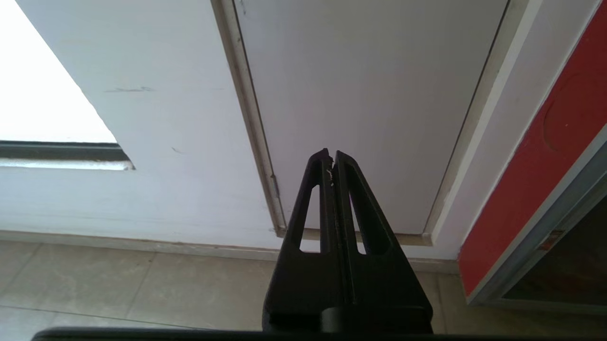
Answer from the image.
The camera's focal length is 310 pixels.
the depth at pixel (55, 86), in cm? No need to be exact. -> The camera is 85 centimetres from pixel (55, 86).
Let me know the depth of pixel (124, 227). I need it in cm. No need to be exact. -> Somewhere near 127 centimetres.
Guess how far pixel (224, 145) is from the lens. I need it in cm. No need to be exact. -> It's roughly 85 centimetres from the lens.
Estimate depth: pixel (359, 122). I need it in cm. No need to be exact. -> Approximately 78 centimetres.
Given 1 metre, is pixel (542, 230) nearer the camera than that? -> Yep.
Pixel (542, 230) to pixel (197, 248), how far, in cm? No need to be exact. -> Roughly 117 centimetres.
